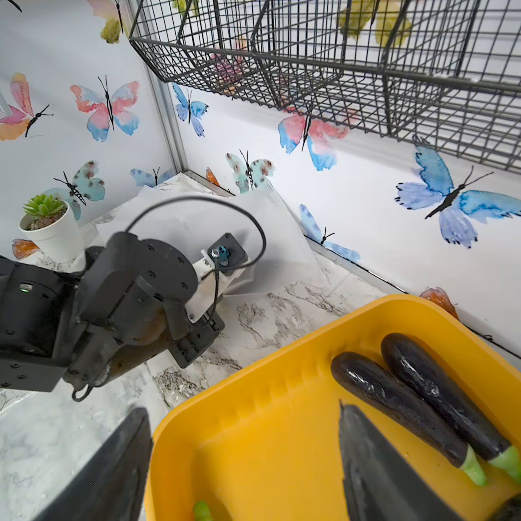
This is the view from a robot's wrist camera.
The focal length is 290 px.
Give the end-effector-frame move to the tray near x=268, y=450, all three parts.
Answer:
Right: 1.3 in / down: 9.1 in / forward: 5.4 in
